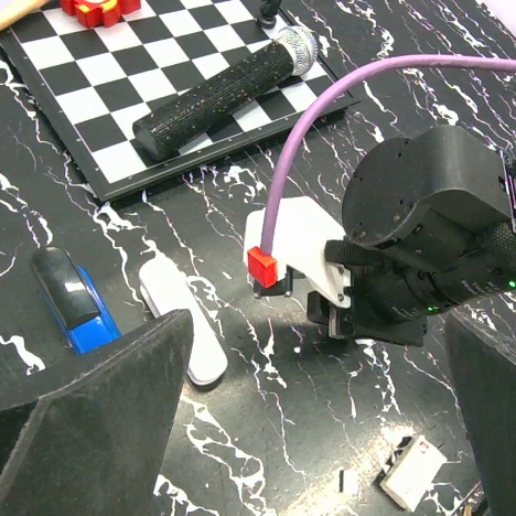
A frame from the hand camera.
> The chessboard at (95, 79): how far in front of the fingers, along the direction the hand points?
around 332 millimetres
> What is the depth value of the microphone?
around 411 millimetres
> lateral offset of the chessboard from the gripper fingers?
226 millimetres left
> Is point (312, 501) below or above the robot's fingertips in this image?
below
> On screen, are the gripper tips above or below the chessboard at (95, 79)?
below
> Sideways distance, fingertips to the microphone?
114 millimetres left
